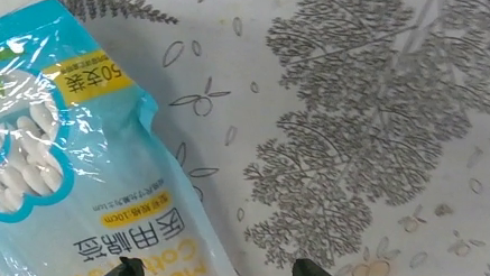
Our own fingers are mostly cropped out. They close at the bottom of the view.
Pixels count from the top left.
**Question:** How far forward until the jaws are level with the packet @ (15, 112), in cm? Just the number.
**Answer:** 4.3

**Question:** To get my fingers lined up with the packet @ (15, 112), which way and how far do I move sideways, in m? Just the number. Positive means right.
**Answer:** -0.066

